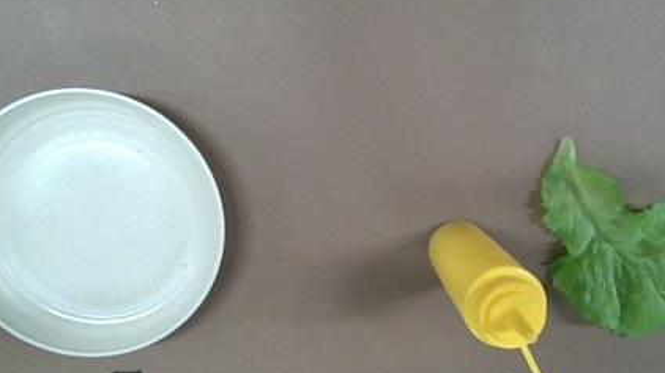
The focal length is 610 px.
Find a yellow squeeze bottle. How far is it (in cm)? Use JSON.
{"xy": [487, 282], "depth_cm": 34.5}
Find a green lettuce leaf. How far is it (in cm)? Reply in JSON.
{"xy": [624, 260], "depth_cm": 47.8}
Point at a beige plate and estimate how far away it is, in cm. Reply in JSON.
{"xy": [84, 221], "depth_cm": 45.8}
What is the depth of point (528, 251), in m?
0.48
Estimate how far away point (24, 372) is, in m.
0.48
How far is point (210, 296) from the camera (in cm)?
47.6
